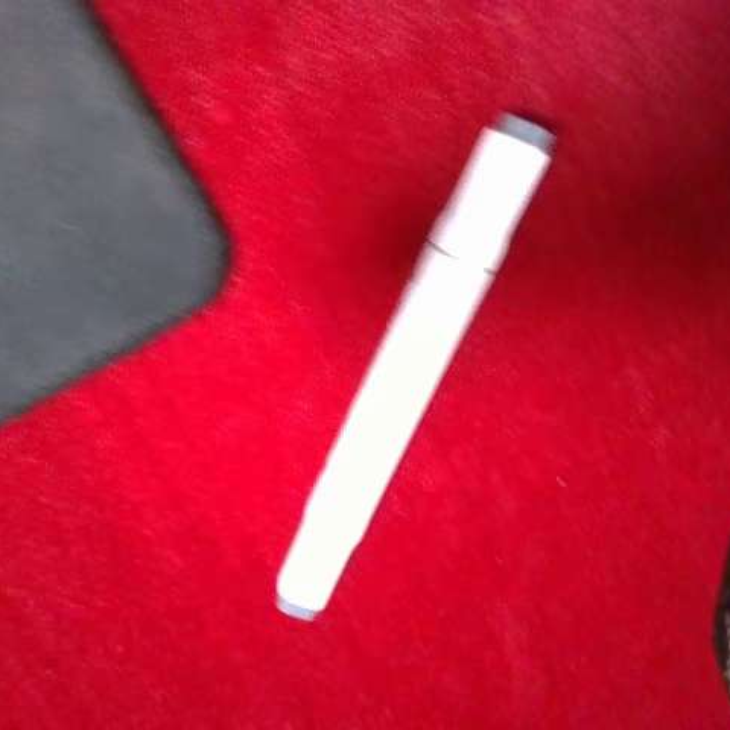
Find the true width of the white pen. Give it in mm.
Close to 19 millimeters.

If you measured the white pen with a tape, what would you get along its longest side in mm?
close to 152 millimeters

